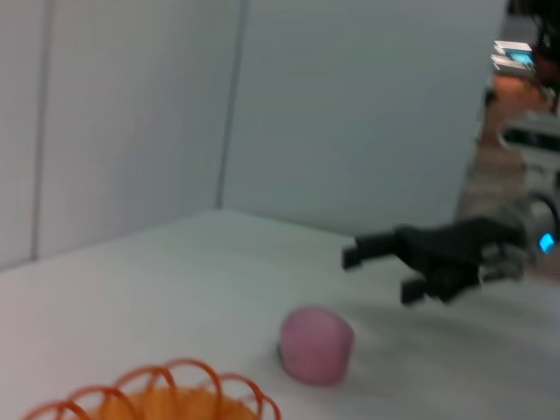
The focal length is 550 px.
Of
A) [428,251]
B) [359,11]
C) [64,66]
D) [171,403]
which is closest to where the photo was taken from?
[171,403]

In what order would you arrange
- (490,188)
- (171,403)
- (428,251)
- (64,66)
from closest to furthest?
(171,403) → (428,251) → (64,66) → (490,188)

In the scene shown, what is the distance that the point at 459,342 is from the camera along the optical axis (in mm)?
508

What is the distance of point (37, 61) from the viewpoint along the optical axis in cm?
50.6

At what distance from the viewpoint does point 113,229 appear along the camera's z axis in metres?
0.66

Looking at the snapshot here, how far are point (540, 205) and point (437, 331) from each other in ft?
0.49

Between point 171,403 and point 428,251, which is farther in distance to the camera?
point 428,251

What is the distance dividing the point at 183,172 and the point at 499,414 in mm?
500

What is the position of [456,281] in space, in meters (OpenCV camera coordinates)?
(0.134, 0.055, 0.424)

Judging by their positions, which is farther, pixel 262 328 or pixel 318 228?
pixel 318 228

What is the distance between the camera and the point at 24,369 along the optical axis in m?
0.38

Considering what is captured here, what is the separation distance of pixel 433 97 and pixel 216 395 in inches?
21.81

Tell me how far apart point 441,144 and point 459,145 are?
0.02m

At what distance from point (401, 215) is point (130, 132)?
1.275 feet

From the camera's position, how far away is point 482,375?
45.3cm

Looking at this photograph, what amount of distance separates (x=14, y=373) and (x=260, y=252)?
13.66 inches

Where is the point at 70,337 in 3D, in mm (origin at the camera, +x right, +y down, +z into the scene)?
(-160, 98, 426)

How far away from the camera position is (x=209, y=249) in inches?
26.18

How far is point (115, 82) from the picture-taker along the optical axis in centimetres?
60.1

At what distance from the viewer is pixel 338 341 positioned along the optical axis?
39.6cm

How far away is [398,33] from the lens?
2.448 ft

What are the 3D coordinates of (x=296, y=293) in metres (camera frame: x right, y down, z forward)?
(0.017, 0.086, 0.567)

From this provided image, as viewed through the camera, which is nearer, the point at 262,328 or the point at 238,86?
the point at 262,328
